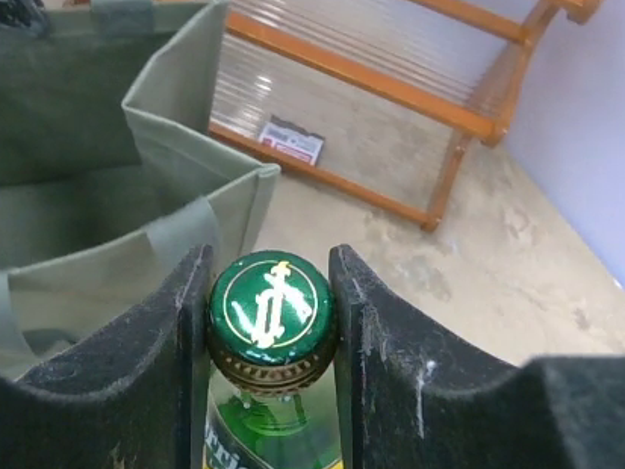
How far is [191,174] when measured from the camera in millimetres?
397

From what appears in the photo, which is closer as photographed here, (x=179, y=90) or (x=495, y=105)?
(x=179, y=90)

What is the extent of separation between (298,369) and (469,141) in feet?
1.922

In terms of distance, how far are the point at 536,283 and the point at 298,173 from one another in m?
0.293

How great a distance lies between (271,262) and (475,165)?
640 mm

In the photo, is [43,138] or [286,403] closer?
[286,403]

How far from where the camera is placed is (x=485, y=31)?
1.971ft

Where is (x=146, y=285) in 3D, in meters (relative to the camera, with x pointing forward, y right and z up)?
(0.356, -0.101, -0.030)

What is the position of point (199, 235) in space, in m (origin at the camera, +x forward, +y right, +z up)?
(0.335, -0.065, 0.000)

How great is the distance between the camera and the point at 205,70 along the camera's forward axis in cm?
43.3

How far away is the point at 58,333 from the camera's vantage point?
353 mm

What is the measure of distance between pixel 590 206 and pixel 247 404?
25.37 inches

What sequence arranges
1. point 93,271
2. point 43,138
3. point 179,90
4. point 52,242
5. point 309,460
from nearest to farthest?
point 309,460
point 93,271
point 179,90
point 43,138
point 52,242

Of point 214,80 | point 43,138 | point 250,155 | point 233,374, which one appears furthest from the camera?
point 250,155

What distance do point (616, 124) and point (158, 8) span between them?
463mm

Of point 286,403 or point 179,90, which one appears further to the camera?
point 179,90

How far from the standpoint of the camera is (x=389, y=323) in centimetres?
9.5

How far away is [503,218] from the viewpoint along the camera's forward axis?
70.4cm

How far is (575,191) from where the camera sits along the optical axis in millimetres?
689

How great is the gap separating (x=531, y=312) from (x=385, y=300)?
0.613 m

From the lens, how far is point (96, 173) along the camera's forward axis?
57.8 cm

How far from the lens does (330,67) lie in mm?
544

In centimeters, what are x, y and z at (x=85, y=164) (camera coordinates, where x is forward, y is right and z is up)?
(55.4, -21.7, 6.7)
